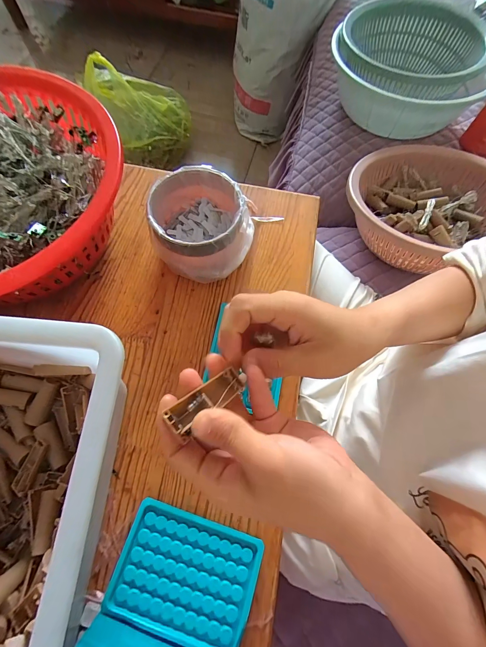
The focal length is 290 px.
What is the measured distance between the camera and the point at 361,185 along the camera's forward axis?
1.780ft

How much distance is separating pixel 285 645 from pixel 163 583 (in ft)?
0.676

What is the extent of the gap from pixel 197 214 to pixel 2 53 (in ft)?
5.473

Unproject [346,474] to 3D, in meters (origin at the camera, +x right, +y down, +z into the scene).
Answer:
(0.059, 0.087, 0.164)

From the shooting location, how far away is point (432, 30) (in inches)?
23.59

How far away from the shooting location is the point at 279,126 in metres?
1.184

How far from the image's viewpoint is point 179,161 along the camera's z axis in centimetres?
115.2

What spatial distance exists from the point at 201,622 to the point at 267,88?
1.365 m

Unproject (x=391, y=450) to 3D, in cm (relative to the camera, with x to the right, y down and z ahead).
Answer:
(14.6, 12.5, 28.2)

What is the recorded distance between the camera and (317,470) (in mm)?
149

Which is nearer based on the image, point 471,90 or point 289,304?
point 289,304

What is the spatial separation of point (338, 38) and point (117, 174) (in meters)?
0.538

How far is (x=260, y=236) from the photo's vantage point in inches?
17.19

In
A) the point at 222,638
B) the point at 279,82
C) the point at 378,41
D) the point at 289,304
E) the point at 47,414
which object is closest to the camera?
the point at 289,304

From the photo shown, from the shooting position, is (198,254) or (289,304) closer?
(289,304)

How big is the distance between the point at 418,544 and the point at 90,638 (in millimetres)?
271

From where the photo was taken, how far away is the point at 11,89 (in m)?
0.371

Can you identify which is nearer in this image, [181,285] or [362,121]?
[181,285]

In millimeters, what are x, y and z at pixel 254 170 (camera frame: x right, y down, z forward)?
(46, -619, 1159)

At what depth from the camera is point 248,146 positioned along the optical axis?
1.231 metres

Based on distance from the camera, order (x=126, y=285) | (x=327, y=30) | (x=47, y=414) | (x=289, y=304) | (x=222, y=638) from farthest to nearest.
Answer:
(x=327, y=30) → (x=126, y=285) → (x=47, y=414) → (x=222, y=638) → (x=289, y=304)

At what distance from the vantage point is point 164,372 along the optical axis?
1.186 feet

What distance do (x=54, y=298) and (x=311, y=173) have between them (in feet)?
1.793
